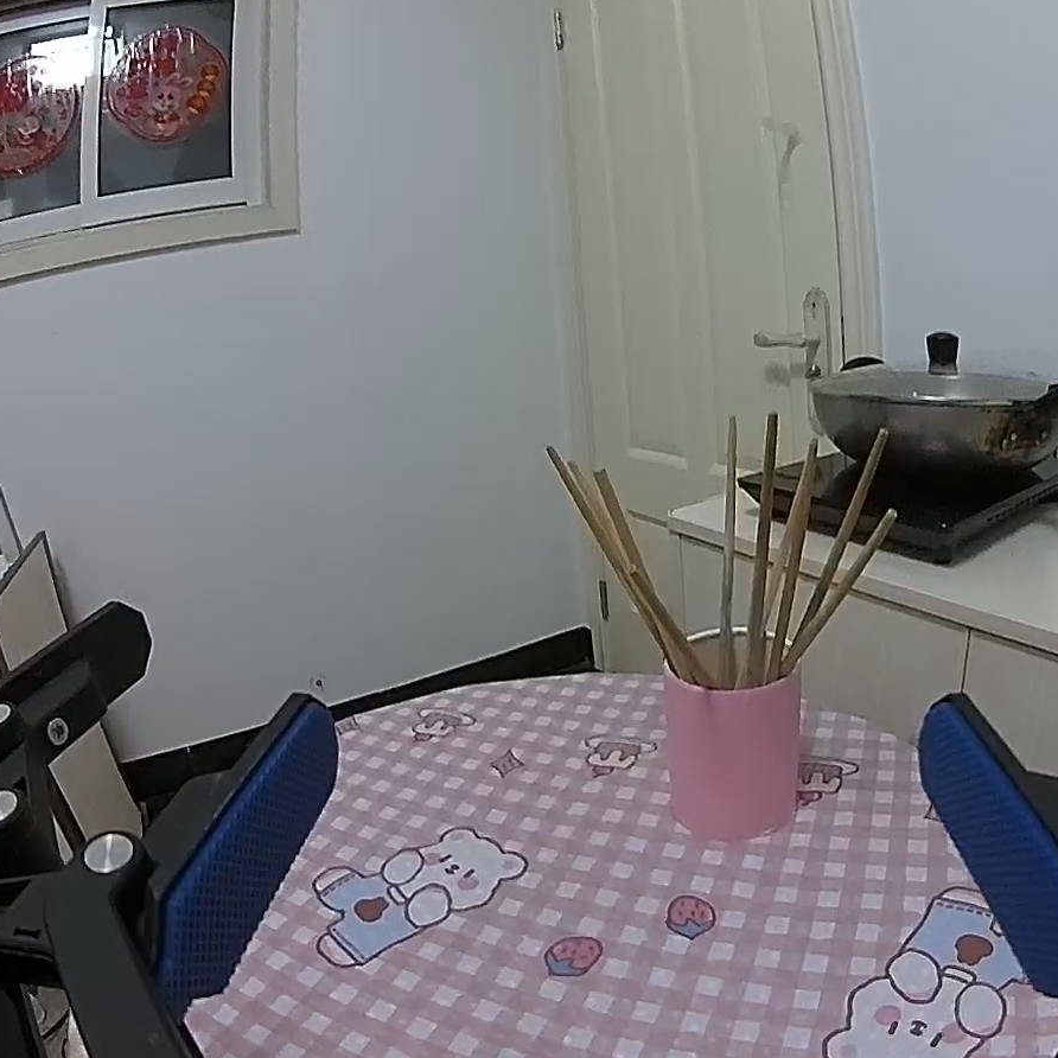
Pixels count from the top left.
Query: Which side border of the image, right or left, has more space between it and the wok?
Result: left
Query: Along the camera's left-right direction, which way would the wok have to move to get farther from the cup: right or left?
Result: right
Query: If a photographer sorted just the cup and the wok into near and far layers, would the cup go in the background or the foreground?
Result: the foreground
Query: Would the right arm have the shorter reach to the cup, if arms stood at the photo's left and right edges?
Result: yes
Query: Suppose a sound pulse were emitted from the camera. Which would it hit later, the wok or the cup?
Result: the wok
